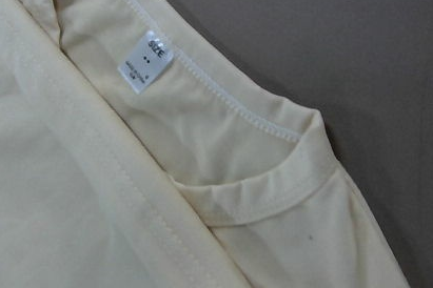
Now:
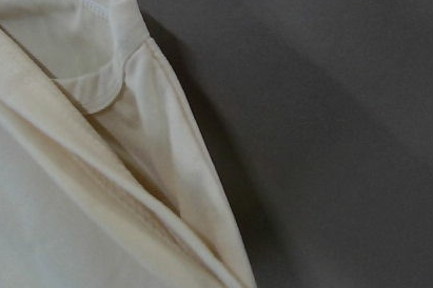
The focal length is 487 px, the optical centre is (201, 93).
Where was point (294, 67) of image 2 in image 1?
out of view
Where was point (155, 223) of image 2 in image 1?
out of view
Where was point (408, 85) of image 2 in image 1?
out of view
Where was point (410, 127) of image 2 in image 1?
out of view
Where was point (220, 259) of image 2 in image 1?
out of view
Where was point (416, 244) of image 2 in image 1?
out of view
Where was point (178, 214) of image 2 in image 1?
out of view
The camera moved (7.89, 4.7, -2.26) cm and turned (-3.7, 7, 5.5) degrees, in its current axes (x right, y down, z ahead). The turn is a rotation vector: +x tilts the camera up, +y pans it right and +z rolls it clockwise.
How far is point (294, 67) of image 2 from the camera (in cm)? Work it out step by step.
Match in image 1: out of view, so can't triangulate
Depth ≈ 19.4 cm
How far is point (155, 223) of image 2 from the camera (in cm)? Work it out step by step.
Match in image 1: out of view, so can't triangulate
Depth ≈ 18.4 cm
